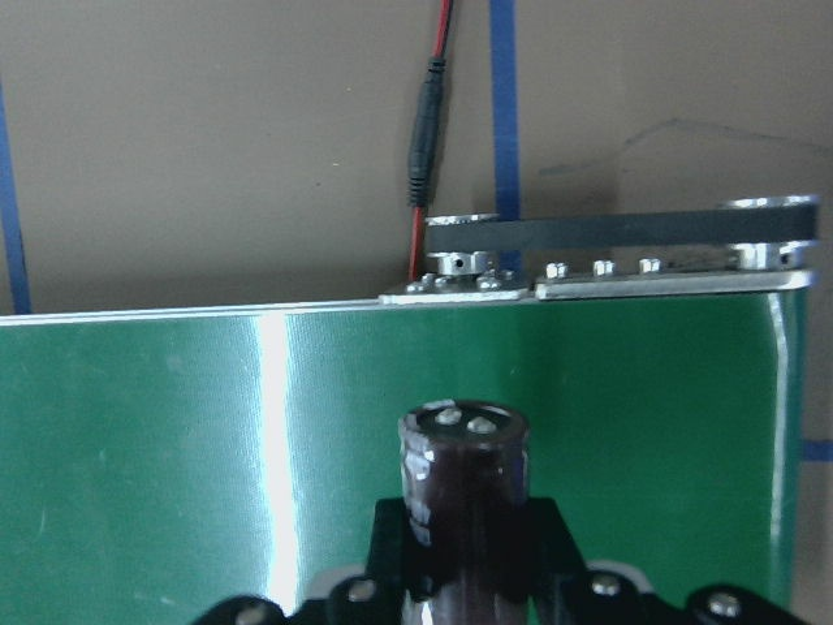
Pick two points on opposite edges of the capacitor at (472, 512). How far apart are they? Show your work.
True span ≈ 2.6 cm
Endpoints: (409, 512), (522, 512)
Span in pixels = 522 - 409 = 113 px
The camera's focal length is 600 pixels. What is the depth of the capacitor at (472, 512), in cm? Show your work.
Distance from the camera = focal length * true span / span in pixels = 600 * 2.6 / 113 = 13.8 cm
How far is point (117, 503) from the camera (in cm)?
22.8
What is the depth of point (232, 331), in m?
0.209
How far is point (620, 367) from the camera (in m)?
0.188
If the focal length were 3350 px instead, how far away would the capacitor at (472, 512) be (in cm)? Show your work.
Distance from the camera = focal length * true span / span in pixels = 3350 * 2.6 / 113 = 77.1 cm
